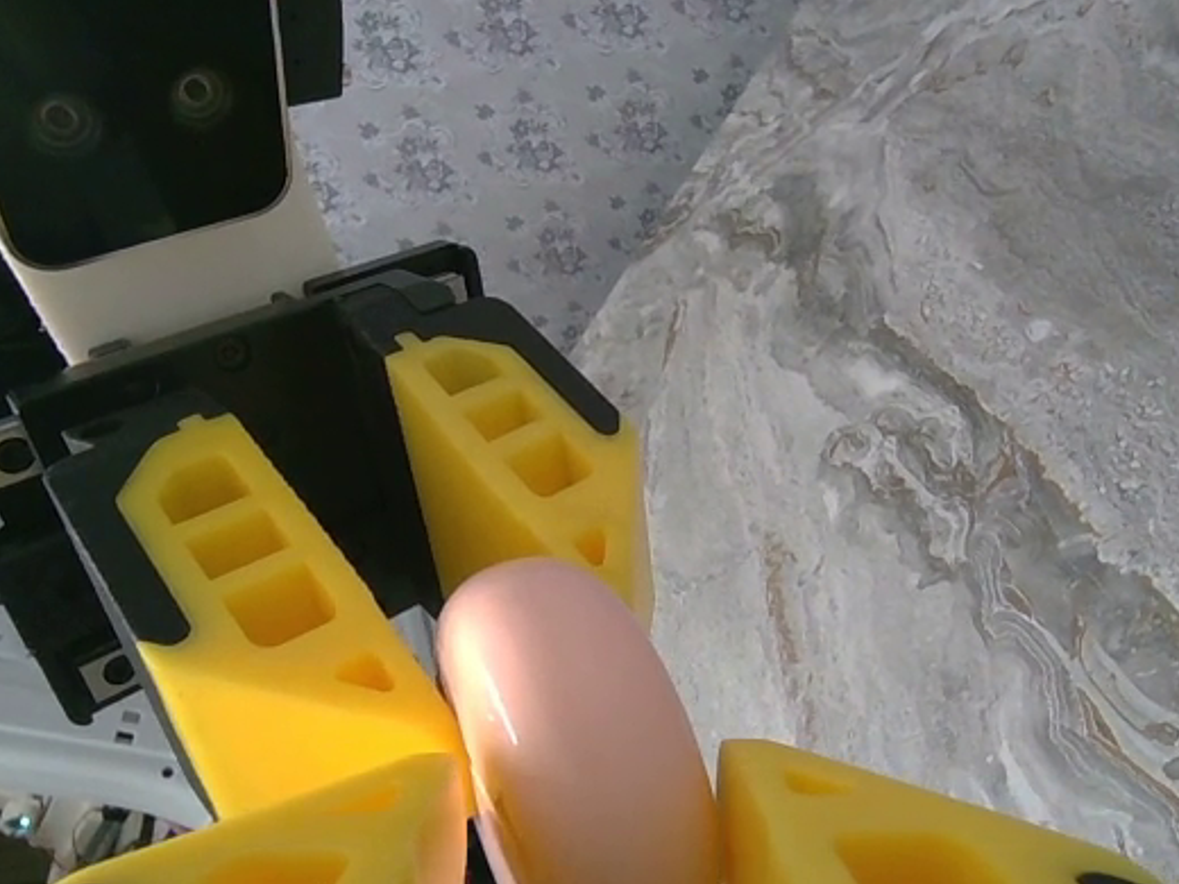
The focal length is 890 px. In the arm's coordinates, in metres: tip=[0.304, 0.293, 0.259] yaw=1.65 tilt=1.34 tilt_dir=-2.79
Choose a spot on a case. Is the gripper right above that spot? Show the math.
Case: at (588, 789)
Spot straight below the gripper: (589, 784)
Error right in the picture: about 0.009 m
Error up in the picture: about -0.006 m
Picture right, in the arm's axes = (cos(yaw), sin(yaw)) = (cos(1.65), sin(1.65)) = (-0.079, 0.997)
Picture up, in the arm's axes = (-sin(yaw), cos(yaw)) = (-0.997, -0.079)
Move = error right * picture right + error up * picture up = 0.009 * (-0.079, 0.997) + (-0.006) * (-0.997, -0.079) = (0.005, 0.009) m
Goal = tip + move = (0.304, 0.293) + (0.005, 0.009) = (0.309, 0.302) m
Distance to move = sqrt(0.005^2 + 0.009^2) = 0.010 m
Lined up (within 0.02 m)? 0.010 < 0.02, so yes
